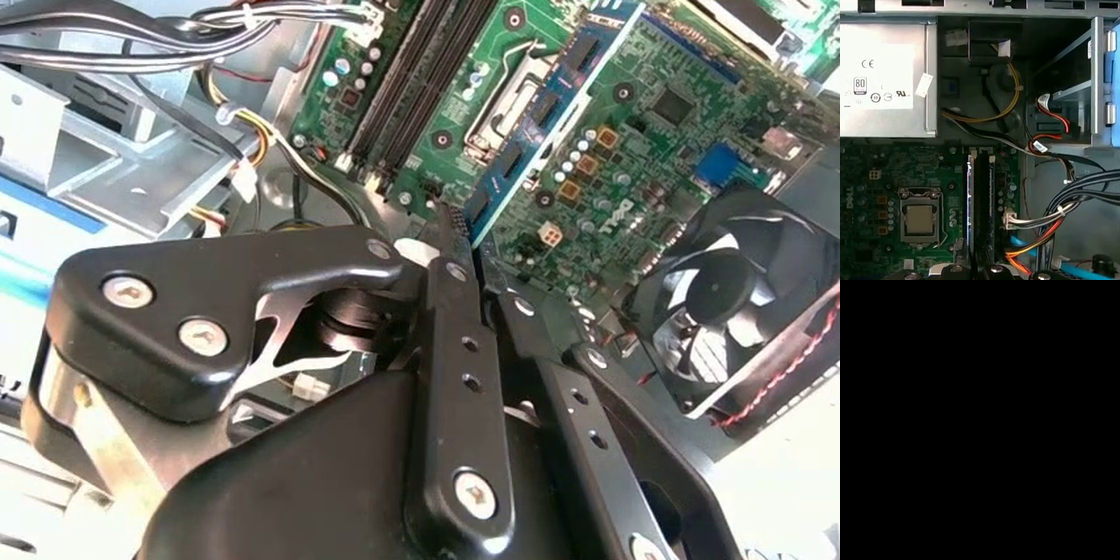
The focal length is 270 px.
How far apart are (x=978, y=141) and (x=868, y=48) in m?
0.183

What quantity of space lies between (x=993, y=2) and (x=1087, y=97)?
0.130 m

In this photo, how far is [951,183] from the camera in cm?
32.3

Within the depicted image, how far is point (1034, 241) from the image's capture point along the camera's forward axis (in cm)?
28.5

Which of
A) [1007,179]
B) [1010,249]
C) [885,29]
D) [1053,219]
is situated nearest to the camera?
[885,29]

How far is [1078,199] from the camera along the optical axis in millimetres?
280

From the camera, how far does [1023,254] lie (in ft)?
1.026

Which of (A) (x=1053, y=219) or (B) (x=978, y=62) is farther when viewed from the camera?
(A) (x=1053, y=219)

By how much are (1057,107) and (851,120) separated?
0.217 metres

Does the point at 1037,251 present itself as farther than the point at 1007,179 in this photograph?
No

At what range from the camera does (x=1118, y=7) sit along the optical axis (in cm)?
18.7

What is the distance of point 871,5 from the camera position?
0.167 meters

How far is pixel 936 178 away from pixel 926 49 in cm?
17.7

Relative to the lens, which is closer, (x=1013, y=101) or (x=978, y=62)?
(x=978, y=62)

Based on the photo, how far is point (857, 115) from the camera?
0.175 metres

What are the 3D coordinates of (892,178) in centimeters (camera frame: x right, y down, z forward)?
(-10.4, 4.6, 31.4)

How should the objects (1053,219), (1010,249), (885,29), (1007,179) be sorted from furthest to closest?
1. (1007,179)
2. (1010,249)
3. (1053,219)
4. (885,29)

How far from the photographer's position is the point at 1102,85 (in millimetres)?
186

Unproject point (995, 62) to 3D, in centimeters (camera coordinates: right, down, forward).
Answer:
(1.1, -5.3, 19.0)

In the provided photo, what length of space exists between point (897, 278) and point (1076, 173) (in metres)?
0.233

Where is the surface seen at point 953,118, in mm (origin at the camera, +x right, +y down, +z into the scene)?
(-30, -24, 309)

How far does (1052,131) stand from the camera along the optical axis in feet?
1.119

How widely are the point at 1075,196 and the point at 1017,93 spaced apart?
4.64 inches
